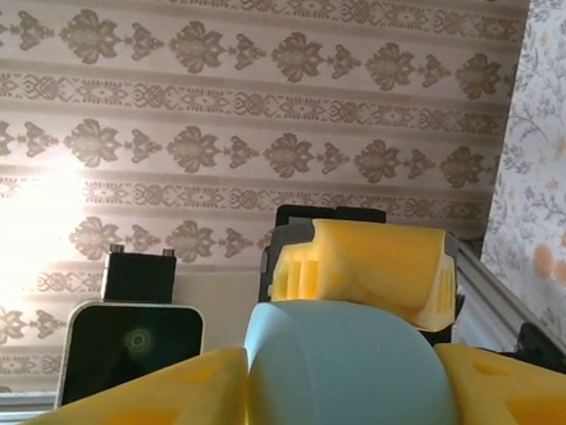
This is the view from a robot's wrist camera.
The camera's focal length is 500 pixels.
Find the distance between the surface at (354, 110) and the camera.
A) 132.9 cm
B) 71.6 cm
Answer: B
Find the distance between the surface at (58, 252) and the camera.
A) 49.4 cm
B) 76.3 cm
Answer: B
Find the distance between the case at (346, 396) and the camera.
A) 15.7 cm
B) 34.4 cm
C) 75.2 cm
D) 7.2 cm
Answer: D
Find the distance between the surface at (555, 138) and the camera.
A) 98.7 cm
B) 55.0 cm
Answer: B
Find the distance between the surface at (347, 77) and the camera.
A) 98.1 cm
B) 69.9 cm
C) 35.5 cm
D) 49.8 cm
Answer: B
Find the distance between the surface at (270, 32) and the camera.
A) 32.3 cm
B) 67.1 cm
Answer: B
